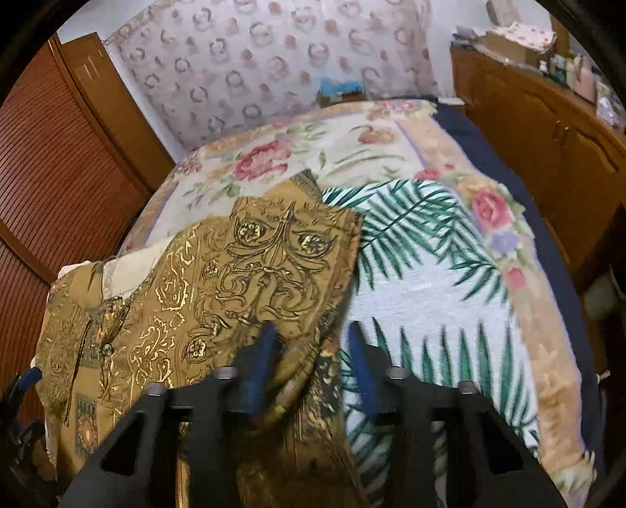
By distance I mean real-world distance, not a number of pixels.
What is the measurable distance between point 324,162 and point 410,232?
2.160 feet

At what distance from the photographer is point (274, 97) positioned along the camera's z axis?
1447 mm

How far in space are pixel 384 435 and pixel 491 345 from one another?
0.085 metres

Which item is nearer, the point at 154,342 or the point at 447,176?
the point at 154,342

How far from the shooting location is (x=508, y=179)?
0.490m

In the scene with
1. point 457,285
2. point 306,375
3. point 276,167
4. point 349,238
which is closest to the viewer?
point 306,375

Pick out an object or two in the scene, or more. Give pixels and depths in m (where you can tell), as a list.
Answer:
- palm-leaf cloth [430, 281]: 0.155 m
- louvred wooden door [59, 175]

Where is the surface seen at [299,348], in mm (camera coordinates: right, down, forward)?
(-7, 44, 131)

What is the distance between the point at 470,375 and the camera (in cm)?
11.2

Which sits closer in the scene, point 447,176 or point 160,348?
point 160,348

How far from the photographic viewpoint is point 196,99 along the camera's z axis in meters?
1.411

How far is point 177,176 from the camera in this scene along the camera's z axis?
1012mm

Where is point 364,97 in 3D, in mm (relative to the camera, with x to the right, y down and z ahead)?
(327, -1083, 1238)

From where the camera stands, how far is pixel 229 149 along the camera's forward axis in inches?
40.87

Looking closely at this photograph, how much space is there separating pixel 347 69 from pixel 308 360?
1816 mm

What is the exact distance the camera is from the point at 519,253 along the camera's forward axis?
1.237ft

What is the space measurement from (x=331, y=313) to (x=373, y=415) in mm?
82

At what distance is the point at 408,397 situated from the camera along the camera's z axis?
6.6 cm
